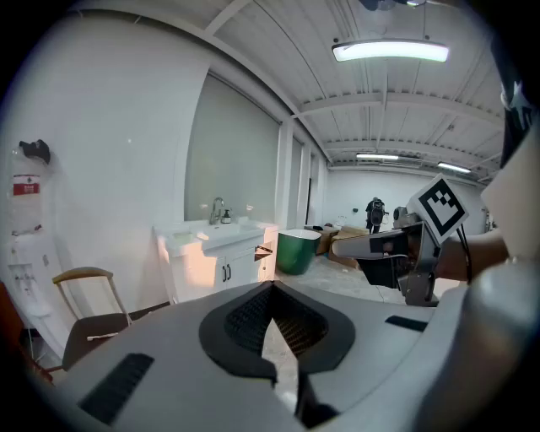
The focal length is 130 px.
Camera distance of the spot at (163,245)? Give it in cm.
58.8 cm.
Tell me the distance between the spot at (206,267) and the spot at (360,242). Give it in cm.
77.8 cm.
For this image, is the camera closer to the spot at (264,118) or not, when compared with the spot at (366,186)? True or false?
True.
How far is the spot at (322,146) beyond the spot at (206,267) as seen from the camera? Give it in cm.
283.5 cm.
